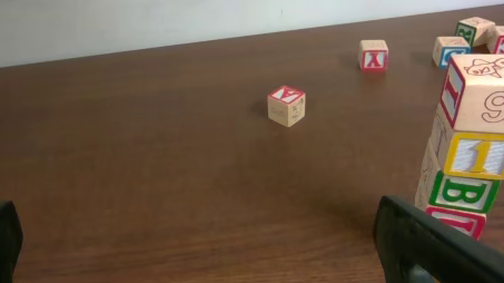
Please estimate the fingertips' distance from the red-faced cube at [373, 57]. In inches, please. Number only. 17.3
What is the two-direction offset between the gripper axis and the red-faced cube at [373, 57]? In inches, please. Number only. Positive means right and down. 8.8, 3.7
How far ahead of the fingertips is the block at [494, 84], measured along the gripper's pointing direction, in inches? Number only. 3.0
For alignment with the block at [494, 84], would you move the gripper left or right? right
